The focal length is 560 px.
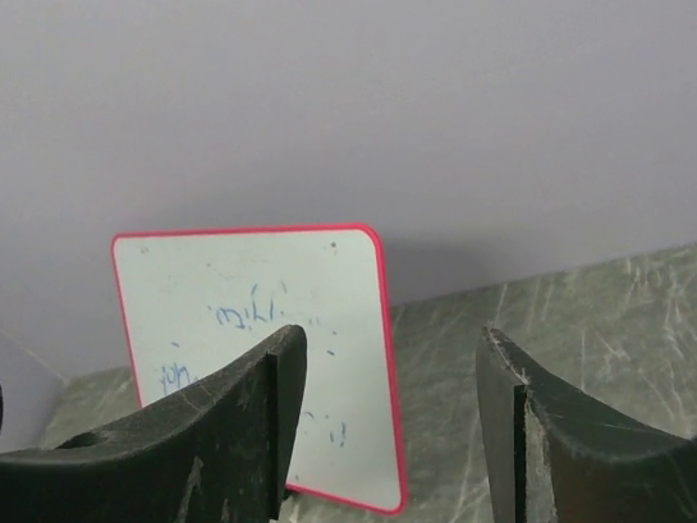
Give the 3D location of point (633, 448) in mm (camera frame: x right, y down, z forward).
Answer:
(35, 23, 63)

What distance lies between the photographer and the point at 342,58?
56.6cm

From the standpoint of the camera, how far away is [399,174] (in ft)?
2.15

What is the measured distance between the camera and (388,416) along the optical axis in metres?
0.54

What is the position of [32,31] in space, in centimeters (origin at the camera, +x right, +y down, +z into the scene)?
(-31.4, -23.1, 59.5)

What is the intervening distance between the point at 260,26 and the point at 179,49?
0.296 ft

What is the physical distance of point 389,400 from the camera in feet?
1.75

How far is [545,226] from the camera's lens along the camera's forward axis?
2.213ft

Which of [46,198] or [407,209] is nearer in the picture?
[407,209]

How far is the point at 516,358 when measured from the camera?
10.8cm

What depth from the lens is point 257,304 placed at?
2.024 feet

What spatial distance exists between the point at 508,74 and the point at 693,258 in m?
0.34

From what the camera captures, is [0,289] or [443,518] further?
[0,289]

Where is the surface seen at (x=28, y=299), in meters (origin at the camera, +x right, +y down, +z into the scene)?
(-0.486, 0.059, 0.905)

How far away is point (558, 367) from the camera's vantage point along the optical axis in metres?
0.63

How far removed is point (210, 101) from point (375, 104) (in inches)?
7.06

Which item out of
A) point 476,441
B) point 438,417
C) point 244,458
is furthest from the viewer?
point 438,417

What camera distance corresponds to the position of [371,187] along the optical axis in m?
0.67

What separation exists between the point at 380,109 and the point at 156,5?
9.31 inches

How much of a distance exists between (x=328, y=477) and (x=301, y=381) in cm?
50.2

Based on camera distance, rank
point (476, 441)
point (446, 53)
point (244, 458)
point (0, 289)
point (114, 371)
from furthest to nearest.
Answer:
point (114, 371) > point (0, 289) > point (476, 441) > point (446, 53) > point (244, 458)

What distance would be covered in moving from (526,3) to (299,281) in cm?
34.4

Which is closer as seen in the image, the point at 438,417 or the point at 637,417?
the point at 637,417
